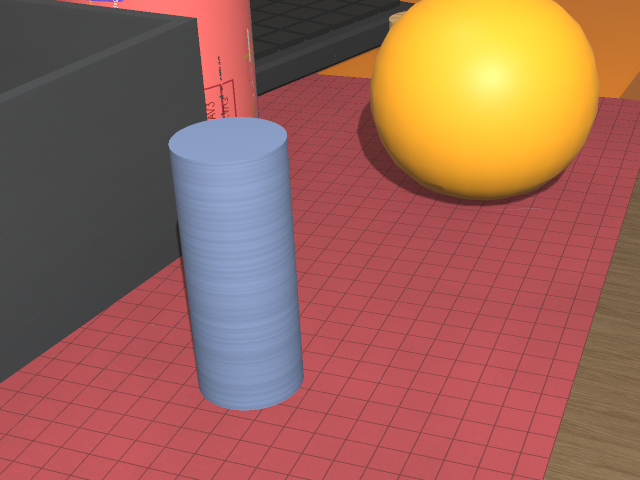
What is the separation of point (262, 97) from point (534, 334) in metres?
0.226

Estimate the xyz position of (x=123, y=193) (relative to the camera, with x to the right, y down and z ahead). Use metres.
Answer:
(-0.059, -0.014, 0.318)

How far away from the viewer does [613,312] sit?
154.0 centimetres

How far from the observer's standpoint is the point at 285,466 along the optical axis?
252 millimetres

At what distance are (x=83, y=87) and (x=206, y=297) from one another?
7.7 cm

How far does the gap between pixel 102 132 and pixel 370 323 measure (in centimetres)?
9.6

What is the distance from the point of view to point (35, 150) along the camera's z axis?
283mm

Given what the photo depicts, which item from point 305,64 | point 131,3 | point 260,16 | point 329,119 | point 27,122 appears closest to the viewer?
point 27,122

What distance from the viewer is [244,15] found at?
40.1 cm

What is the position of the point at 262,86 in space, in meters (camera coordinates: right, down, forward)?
(-0.026, -0.071, 0.483)

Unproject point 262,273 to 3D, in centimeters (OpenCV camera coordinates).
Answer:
(-1.4, 0.8, 25.6)

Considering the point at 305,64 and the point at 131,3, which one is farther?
the point at 305,64

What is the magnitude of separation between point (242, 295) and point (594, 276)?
124 millimetres

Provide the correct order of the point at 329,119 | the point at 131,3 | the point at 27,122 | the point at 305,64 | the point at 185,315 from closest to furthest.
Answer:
1. the point at 27,122
2. the point at 185,315
3. the point at 131,3
4. the point at 329,119
5. the point at 305,64

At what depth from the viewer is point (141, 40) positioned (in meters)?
0.312

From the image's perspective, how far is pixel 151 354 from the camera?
29.8cm

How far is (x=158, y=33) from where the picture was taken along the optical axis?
1.044 feet

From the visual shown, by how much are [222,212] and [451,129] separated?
11.6cm

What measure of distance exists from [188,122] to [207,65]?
2.26 inches

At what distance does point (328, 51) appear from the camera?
51.1 centimetres

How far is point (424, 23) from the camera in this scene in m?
0.345

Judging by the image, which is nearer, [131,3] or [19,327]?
[19,327]
